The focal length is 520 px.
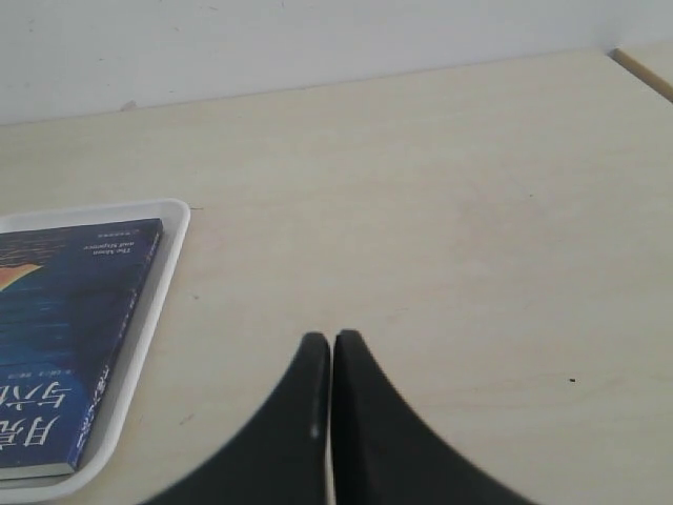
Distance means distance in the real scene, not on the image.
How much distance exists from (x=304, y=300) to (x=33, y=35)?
47.8 centimetres

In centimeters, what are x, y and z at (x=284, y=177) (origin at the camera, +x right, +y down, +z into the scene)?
(-4.8, -5.1, 49.4)

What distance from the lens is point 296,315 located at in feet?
1.16

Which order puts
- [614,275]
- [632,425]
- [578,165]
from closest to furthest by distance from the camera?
[632,425]
[614,275]
[578,165]

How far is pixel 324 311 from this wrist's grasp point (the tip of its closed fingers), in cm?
23.3

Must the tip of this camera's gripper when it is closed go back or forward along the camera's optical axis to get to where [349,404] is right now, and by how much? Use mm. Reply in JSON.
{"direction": "back", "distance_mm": 34}

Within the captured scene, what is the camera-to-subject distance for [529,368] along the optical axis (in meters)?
0.30

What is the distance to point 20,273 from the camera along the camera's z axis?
39.8 cm

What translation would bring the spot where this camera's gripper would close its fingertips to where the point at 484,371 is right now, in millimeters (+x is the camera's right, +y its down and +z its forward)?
(87, 50, 182)

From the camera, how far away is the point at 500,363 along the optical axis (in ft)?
1.00

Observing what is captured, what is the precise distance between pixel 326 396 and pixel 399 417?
14mm

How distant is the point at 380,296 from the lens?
359 mm

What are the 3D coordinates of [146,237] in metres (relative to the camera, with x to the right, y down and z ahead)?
(-0.151, 0.005, 0.418)

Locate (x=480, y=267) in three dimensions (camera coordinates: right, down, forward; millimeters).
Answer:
(103, 26, 370)

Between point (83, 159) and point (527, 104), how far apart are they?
18.97 inches

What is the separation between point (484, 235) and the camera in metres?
0.40

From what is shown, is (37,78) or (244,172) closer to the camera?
(244,172)

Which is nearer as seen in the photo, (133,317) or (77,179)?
(133,317)

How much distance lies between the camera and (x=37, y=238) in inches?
17.15

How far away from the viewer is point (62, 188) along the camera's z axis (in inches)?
20.37

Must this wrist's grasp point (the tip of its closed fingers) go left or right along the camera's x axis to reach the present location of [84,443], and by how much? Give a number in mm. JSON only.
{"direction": "left", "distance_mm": 135}

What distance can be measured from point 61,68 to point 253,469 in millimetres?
674

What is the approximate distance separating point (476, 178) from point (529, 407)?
9.00 inches

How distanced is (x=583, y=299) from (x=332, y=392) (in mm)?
287

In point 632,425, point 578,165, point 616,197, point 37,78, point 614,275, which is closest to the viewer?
point 632,425

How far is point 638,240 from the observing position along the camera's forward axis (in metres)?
0.38

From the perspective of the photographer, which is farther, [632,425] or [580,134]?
[580,134]
